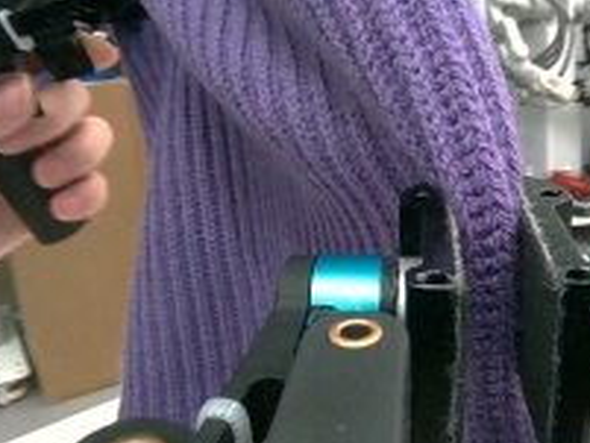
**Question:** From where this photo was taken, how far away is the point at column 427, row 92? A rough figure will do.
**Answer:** Close to 10cm.

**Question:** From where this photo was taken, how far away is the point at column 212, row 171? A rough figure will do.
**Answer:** Close to 18cm.

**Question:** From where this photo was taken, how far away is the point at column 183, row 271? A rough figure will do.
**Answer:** Close to 18cm.

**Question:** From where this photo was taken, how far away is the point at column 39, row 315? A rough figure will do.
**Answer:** Close to 187cm.

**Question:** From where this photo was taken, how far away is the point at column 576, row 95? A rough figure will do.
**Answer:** Close to 269cm.

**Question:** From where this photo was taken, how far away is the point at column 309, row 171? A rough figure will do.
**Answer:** Close to 13cm.

